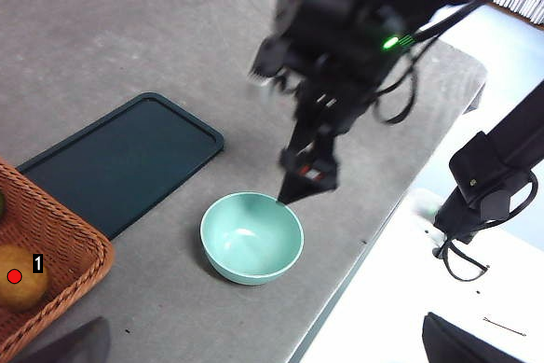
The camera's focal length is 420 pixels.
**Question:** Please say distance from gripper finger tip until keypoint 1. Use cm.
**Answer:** 37.5 centimeters from the fingertips.

